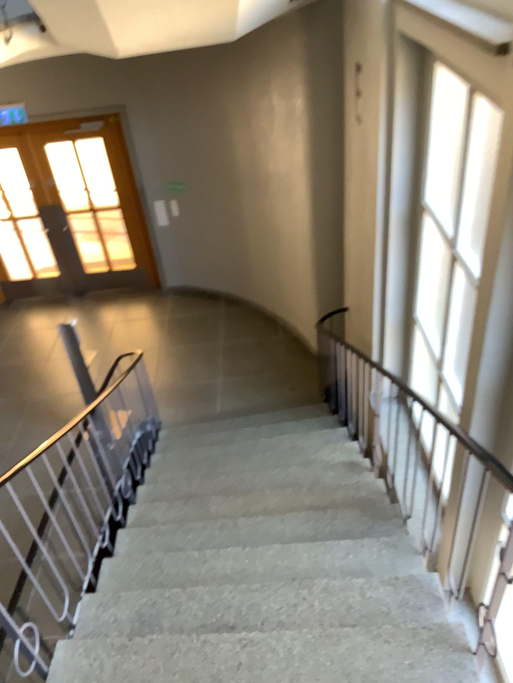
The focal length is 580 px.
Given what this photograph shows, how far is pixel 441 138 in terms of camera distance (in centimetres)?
342

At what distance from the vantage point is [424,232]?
384 centimetres

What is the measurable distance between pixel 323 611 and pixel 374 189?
99.5 inches

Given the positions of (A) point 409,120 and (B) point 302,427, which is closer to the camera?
(A) point 409,120

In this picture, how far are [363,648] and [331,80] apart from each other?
12.5ft

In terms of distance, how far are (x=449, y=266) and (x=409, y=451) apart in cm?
141

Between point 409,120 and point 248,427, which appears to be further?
point 248,427

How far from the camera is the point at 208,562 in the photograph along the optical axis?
287 centimetres

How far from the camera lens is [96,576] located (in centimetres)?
281

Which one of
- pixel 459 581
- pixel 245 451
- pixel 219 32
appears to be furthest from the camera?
pixel 245 451

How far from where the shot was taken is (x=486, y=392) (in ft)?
7.82

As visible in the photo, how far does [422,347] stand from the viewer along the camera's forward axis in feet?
13.7

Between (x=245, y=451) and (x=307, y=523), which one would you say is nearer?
(x=307, y=523)

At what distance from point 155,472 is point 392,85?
3015mm

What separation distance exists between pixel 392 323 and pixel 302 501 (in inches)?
58.0

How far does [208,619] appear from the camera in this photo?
2.44 meters

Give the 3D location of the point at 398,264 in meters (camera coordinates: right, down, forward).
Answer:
(0.97, -0.47, 3.90)

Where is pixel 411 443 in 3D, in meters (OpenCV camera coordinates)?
(0.82, 0.57, 3.02)

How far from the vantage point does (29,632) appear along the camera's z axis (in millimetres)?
2182

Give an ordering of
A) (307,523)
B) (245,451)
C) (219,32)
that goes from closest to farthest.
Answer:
(307,523), (219,32), (245,451)

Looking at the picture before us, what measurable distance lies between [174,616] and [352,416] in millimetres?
2236

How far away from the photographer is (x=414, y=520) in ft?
9.63

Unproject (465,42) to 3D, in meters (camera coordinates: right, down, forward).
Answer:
(0.79, -1.10, 2.17)
